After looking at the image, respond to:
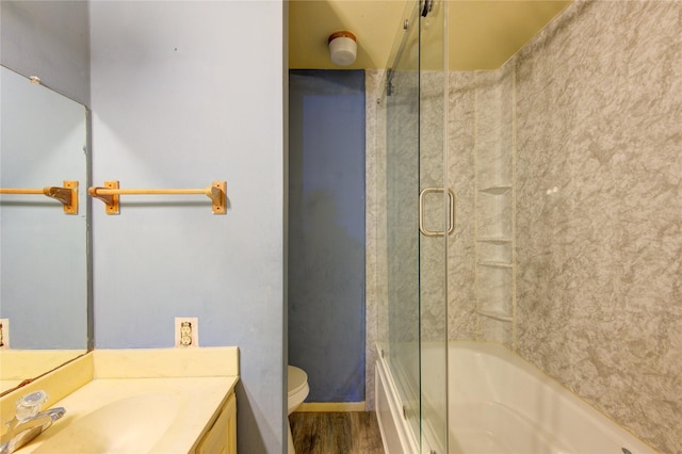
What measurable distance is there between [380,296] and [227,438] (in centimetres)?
121

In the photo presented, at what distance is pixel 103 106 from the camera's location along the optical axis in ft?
3.45

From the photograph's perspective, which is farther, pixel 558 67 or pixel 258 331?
pixel 558 67

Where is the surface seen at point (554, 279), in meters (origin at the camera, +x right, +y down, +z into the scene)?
(1.17, 0.29, 1.42)

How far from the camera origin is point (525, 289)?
1639 mm

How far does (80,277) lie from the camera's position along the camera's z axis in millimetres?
1004

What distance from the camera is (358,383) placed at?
75.7 inches

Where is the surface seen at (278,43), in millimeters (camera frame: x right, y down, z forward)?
(-257, -759, 1074)

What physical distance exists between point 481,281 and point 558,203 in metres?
0.72

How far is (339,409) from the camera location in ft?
6.24

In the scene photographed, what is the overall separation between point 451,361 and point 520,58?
6.70ft

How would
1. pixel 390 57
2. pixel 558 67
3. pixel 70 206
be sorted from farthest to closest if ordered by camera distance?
pixel 390 57, pixel 558 67, pixel 70 206

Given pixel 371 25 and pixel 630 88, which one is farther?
pixel 371 25

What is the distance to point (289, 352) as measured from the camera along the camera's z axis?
1.91m

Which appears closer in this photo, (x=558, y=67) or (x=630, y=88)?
(x=630, y=88)

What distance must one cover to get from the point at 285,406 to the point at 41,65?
5.04 feet

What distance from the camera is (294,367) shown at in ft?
5.86

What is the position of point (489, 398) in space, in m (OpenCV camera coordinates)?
(0.95, 1.09, 1.66)

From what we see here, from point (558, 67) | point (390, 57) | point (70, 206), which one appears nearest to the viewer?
point (70, 206)

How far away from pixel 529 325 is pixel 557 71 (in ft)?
4.77

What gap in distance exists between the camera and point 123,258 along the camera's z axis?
106 centimetres

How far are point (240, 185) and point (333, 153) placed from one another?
1.00 m

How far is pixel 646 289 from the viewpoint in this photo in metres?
0.99
